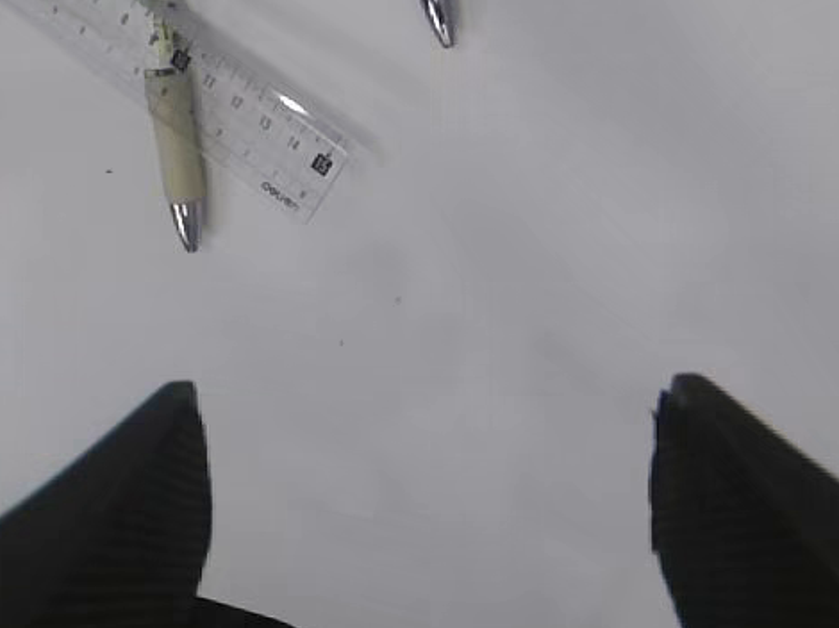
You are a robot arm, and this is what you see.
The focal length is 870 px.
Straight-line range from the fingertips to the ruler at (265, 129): 6 inches.
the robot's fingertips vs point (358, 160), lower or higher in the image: Lower.
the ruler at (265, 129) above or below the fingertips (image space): Above.
